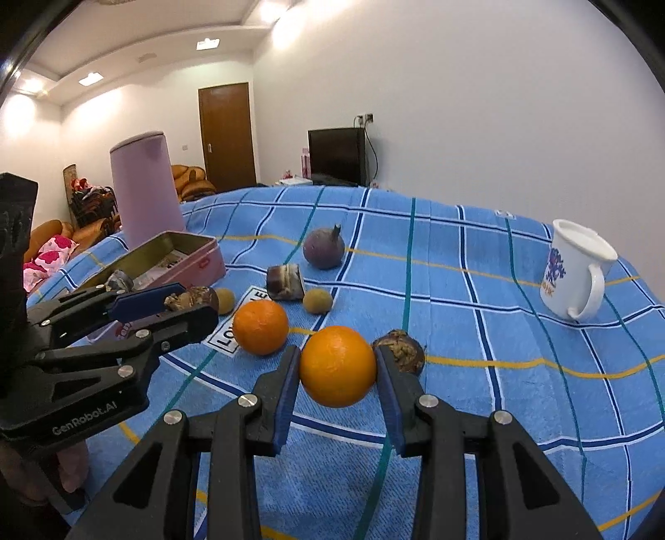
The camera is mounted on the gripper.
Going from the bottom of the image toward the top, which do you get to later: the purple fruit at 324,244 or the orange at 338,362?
the purple fruit

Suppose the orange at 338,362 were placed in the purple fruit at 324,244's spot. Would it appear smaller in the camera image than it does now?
yes

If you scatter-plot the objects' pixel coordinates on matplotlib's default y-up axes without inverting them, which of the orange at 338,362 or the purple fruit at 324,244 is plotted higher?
the orange

